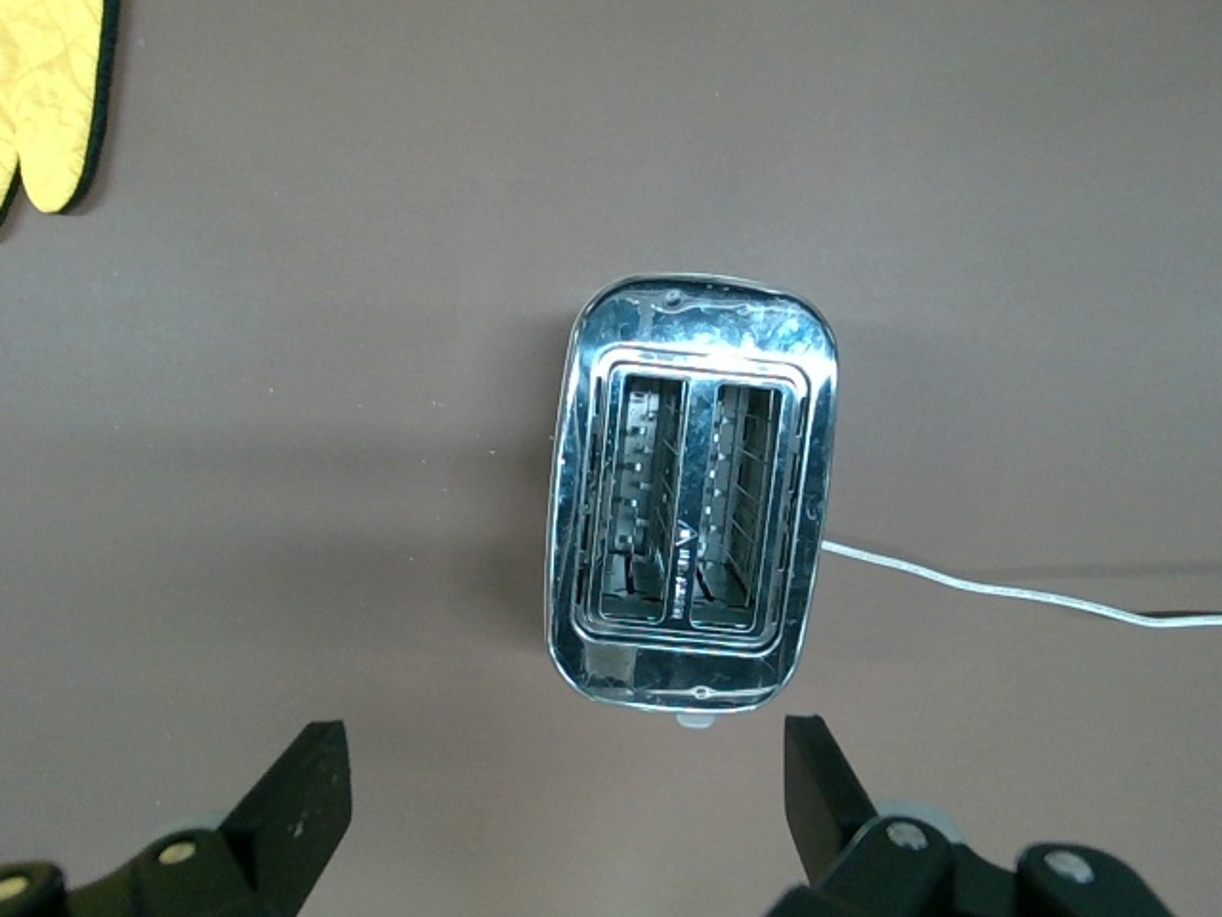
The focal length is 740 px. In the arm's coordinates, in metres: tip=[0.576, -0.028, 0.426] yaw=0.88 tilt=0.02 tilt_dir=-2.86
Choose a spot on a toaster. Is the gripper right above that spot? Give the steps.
Toaster: pixel (692, 518)
Going straight down, the gripper lands at: (599, 521)
Offset right in the picture ~ 0.052 m
Offset up in the picture ~ 0.000 m
Picture right, in the arm's axes = (cos(yaw), sin(yaw)) = (cos(0.88), sin(0.88)) = (0.637, 0.771)
Picture up, in the arm's axes = (-sin(yaw), cos(yaw)) = (-0.771, 0.637)
Move = offset right * picture right + offset up * picture up = 0.052 * (0.637, 0.771) + 0.000 * (-0.771, 0.637) = (0.033, 0.040) m
Goal = tip + move = (0.576, -0.028) + (0.033, 0.040) = (0.609, 0.012) m
Distance to move = sqrt(0.033**2 + 0.040**2) = 0.052 m
Lined up (within 0.02 m)? 0.052 >= 0.02, so no
